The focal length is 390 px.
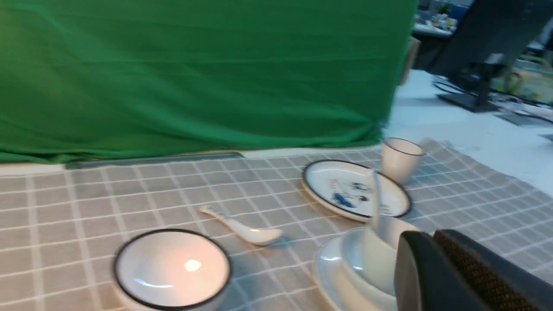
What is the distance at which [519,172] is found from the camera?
38.20 inches

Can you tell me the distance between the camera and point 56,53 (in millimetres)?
538

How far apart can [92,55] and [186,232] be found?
0.312 m

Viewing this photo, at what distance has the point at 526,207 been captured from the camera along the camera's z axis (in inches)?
31.33

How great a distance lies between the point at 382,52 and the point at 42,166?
67.6cm

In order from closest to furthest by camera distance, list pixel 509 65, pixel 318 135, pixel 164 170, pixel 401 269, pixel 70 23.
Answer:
pixel 401 269, pixel 70 23, pixel 164 170, pixel 318 135, pixel 509 65

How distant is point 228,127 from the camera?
723 millimetres

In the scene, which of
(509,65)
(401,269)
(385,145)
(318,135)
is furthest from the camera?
(509,65)

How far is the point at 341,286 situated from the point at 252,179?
0.873ft

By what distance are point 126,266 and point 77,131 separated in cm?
30.4

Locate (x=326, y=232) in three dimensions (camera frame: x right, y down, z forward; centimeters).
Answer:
(7.2, 10.6, 57.3)

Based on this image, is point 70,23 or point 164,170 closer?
point 70,23

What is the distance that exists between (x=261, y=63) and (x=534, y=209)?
2.037 feet

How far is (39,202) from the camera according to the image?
19.70 inches

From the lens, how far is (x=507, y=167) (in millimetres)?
985

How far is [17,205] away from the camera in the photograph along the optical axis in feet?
1.596

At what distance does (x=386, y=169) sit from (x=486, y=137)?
23.75 inches

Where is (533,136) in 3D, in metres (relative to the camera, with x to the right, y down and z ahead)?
(0.859, -0.081, 1.315)

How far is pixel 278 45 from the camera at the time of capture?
2.312 feet

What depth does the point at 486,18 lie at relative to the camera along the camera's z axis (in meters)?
1.376

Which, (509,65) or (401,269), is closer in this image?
(401,269)

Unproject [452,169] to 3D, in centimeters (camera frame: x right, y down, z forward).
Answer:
(40.3, 2.0, 90.2)

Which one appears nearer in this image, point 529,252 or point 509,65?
point 529,252
